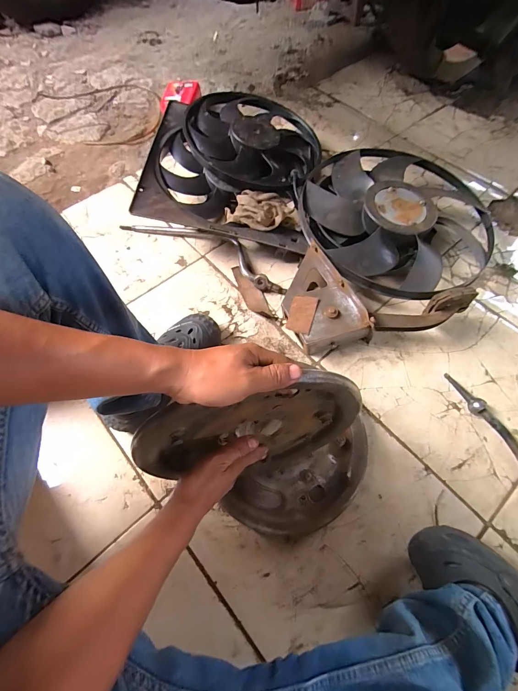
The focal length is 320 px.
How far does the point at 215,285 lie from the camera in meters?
0.77

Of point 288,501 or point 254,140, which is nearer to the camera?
point 288,501

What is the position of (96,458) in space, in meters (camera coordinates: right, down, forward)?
(-0.306, 0.212, 0.601)

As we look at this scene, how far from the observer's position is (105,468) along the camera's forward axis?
589 mm

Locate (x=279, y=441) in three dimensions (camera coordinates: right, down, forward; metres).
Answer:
(0.031, 0.144, 0.478)

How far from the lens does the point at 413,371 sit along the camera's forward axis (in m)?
0.66

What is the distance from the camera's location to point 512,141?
0.92m

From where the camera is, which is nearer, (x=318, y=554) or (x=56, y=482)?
(x=318, y=554)

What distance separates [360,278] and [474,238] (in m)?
0.36

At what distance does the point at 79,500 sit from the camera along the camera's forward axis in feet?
1.83

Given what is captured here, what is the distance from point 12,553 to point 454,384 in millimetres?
701

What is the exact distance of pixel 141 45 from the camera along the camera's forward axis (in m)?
1.24

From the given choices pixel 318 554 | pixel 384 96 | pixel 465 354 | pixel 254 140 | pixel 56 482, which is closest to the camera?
pixel 318 554

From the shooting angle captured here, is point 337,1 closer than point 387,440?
No

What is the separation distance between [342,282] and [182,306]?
36.0 centimetres

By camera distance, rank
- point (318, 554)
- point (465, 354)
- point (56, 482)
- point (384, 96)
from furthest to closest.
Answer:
point (384, 96)
point (465, 354)
point (56, 482)
point (318, 554)

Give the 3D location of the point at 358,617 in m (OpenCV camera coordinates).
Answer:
(0.151, 0.411, 0.482)

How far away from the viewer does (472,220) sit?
0.81m

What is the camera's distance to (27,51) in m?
1.20

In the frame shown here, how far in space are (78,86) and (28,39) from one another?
361mm

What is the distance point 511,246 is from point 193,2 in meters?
1.57

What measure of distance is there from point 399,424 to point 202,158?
74.8 cm

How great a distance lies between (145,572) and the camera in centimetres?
30.0
